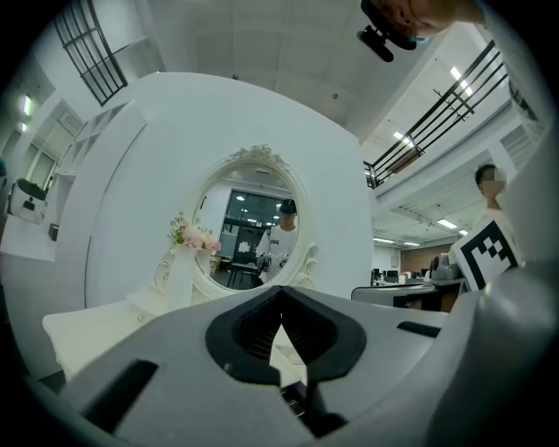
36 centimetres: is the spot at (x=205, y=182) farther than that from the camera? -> yes
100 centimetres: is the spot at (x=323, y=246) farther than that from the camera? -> no
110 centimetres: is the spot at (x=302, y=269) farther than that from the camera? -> no
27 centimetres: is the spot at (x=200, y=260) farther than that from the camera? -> yes
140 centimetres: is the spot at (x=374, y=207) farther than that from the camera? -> yes
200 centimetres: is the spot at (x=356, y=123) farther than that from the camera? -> yes
